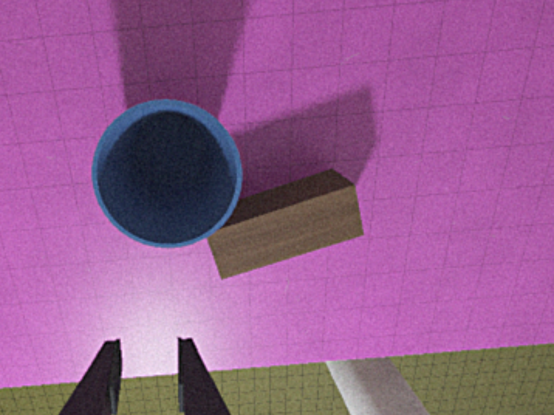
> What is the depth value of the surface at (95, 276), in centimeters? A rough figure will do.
Approximately 35 cm.
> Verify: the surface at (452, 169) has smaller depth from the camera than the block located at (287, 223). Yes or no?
no
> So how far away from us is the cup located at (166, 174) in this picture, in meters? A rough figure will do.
It's about 0.33 m away.
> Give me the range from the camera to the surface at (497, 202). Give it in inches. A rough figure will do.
About 16 in.
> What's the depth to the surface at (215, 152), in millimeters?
The camera is 297 mm from the surface at (215, 152).
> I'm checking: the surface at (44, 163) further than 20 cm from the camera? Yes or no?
yes
